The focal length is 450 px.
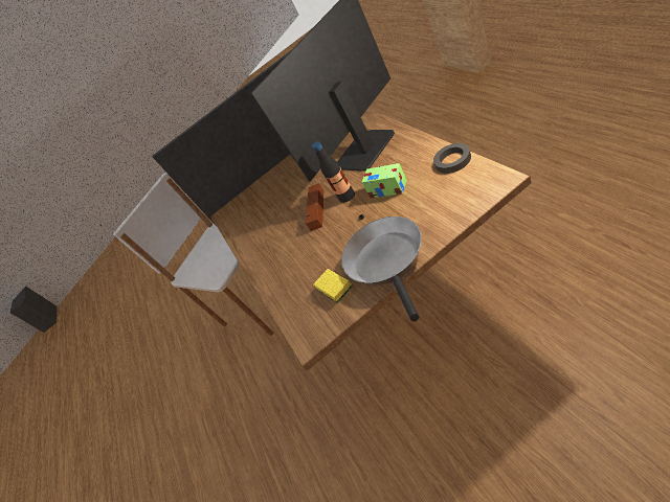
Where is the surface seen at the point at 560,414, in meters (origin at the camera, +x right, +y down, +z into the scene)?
(0.778, 0.565, 1.552)

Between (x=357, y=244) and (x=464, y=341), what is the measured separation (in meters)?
0.832

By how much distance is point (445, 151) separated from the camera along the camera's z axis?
56.83 inches

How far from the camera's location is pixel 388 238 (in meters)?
1.326

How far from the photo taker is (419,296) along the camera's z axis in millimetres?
2155

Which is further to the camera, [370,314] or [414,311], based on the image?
[370,314]

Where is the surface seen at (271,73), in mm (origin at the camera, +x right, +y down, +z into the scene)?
(-188, -526, 1334)

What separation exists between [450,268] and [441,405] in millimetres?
681

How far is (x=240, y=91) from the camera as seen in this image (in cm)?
174.1

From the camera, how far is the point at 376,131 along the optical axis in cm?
173.7

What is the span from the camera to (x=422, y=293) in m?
2.159

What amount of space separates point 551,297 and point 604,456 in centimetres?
62.6

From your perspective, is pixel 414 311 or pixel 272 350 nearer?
pixel 414 311

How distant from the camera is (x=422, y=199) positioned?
4.520 feet

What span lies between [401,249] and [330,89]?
62.6cm

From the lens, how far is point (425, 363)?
1.912 m

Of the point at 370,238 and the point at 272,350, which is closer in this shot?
the point at 370,238
